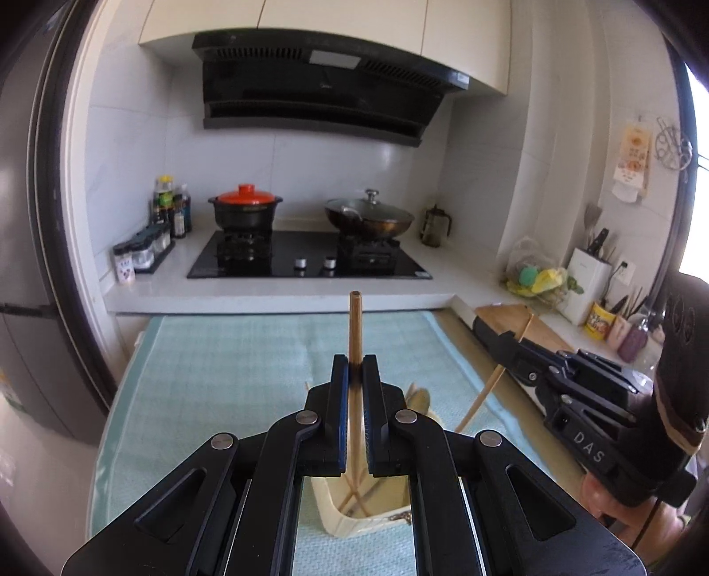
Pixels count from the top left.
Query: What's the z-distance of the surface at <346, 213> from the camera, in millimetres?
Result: 819 millimetres
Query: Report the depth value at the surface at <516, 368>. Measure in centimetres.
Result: 14.0 centimetres
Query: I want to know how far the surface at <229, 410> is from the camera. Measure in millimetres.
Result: 407 millimetres
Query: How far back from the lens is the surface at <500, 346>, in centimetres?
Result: 15.5 centimetres
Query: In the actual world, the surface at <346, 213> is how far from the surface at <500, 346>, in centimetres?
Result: 72.8 centimetres
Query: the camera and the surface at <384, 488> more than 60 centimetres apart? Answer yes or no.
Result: no
